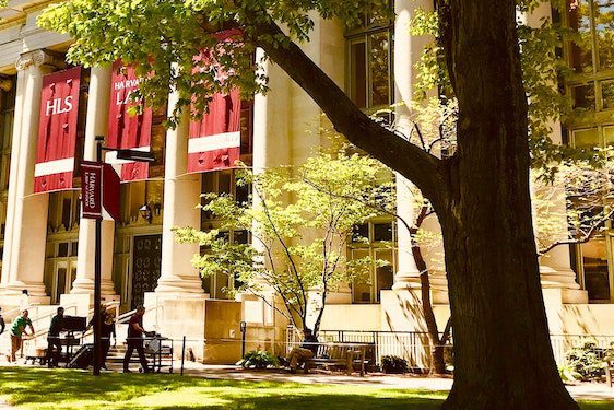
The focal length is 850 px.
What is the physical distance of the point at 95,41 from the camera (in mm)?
12153

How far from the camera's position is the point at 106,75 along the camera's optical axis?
115 feet

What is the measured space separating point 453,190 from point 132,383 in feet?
28.1

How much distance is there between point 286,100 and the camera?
30.2 meters

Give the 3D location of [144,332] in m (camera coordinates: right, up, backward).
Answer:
(-3.95, -3.09, -20.77)

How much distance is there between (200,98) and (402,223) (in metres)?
13.4

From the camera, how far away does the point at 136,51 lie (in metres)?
12.1

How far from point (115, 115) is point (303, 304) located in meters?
12.9

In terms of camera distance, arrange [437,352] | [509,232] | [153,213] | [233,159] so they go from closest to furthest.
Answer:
1. [509,232]
2. [437,352]
3. [233,159]
4. [153,213]

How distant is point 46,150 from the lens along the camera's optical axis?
35464mm

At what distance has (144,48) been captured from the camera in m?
11.9

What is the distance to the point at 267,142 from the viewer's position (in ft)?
95.5

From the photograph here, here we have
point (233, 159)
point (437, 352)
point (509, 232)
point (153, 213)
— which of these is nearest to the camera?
point (509, 232)

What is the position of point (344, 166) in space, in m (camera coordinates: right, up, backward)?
(0.99, 1.06, -23.55)

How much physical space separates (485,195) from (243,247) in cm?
1534

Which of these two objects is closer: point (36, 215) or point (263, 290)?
point (263, 290)

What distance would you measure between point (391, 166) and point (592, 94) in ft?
55.1

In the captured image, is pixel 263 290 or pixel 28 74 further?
pixel 28 74

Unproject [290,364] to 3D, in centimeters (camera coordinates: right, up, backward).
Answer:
(-53, -441, -2453)

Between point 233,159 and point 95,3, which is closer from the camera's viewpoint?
point 95,3

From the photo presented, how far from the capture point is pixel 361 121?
39.4 ft

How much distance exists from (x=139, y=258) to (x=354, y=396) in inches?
924

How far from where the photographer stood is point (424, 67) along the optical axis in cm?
1654
